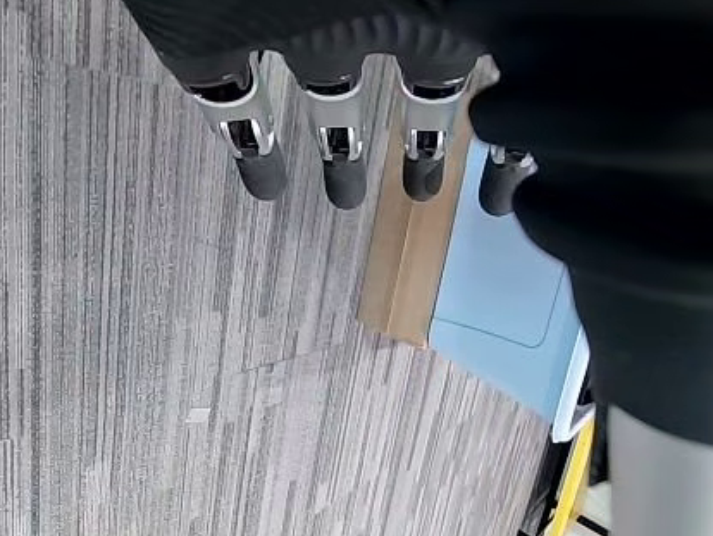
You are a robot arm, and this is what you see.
depth at the surface at (372,435) = 45.8 in
distance the surface at (534,262) to the surface at (372,435) = 22.7 in
range to the surface at (255,319) = 32.0 in
3D distance between the surface at (255,319) and the surface at (405,314) = 10.6 in
range the surface at (223,133) to the surface at (508,138) = 3.9 in
farthest of the surface at (223,133) and the surface at (534,262) = The surface at (534,262)
distance from camera to the surface at (502,385) = 32.9 in
